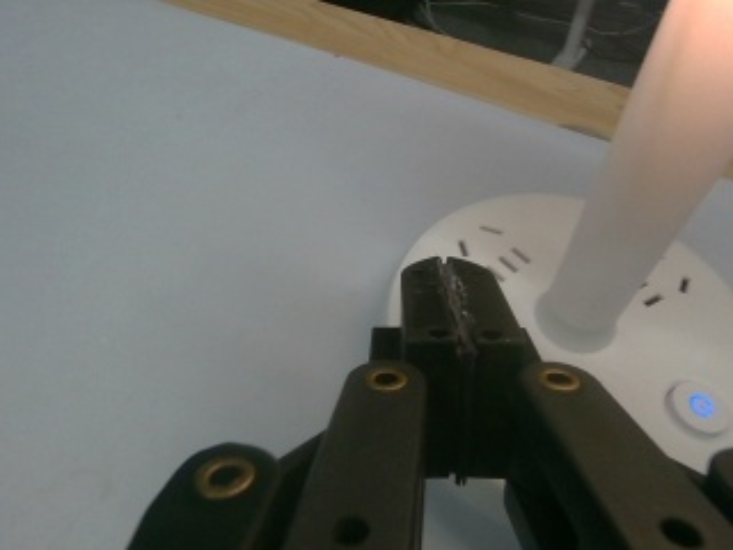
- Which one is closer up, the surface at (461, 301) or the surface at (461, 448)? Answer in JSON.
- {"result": "surface at (461, 448)"}
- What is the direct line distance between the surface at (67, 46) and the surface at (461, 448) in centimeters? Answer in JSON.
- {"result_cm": 34.2}
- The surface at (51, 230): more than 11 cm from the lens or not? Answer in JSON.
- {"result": true}
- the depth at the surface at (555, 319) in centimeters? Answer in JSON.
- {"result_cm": 14.4}
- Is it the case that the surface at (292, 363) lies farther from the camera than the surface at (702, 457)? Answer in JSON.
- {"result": true}
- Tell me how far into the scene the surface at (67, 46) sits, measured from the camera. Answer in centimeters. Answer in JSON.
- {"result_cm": 30.8}
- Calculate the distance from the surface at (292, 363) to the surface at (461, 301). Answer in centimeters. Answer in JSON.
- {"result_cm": 8.7}
